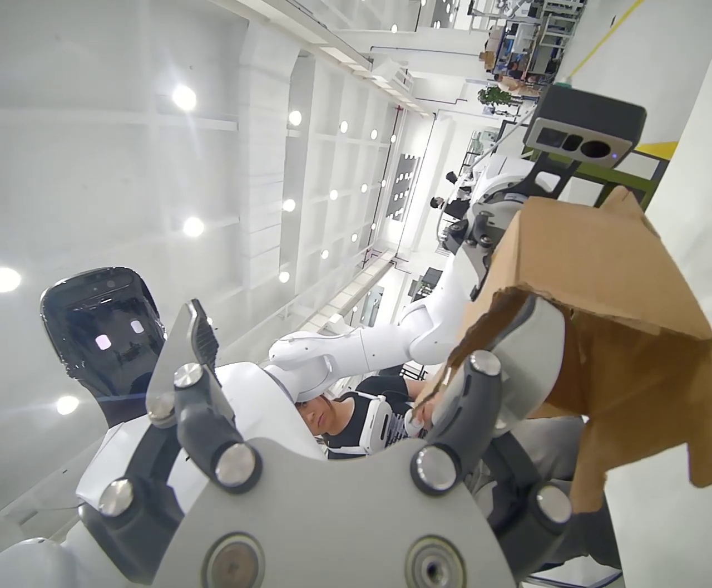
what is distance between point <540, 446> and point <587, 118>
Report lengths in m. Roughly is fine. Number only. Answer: 0.7
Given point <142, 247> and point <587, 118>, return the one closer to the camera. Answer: point <587, 118>
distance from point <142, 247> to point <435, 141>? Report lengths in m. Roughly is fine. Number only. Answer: 6.0
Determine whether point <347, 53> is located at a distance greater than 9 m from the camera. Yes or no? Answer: no
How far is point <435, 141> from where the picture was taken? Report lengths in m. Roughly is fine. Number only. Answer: 6.0
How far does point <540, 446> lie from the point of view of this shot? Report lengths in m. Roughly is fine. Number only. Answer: 0.6
